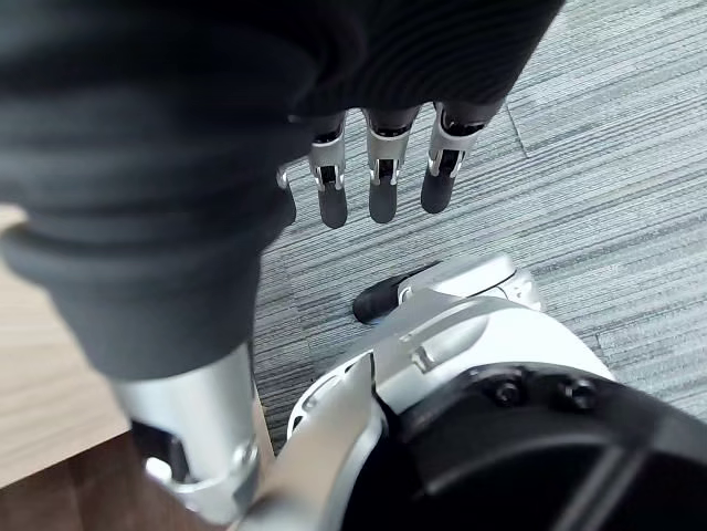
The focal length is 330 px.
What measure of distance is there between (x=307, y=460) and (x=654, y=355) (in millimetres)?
664

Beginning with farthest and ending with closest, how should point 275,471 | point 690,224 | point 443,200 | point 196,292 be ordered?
point 690,224 → point 443,200 → point 275,471 → point 196,292

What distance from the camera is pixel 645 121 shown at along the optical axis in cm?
54.1

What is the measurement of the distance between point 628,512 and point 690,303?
0.659 m

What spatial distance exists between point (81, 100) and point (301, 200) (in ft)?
2.060

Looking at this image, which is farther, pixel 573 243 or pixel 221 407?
pixel 573 243

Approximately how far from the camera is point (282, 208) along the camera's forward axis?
6.4 cm

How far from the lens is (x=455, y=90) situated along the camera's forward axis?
3.40 inches

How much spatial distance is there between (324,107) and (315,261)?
0.555 meters

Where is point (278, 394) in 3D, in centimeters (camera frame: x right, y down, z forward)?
(-12.2, 22.0, 64.3)

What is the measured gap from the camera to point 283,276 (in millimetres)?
651

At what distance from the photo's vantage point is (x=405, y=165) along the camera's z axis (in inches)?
23.96

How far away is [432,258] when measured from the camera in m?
0.595

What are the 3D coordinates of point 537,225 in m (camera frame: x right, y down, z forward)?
(0.325, -0.089, 0.565)

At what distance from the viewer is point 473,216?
584 mm

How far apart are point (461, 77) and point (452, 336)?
0.268 ft

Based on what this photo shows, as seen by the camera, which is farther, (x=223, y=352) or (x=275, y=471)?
(x=275, y=471)

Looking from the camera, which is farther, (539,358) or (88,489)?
(88,489)

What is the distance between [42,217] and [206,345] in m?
0.030

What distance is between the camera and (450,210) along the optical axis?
591mm

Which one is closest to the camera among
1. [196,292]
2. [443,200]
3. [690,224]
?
[196,292]

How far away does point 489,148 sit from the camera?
1.909 ft

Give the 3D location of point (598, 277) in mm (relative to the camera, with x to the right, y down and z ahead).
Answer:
(412, -2, 545)
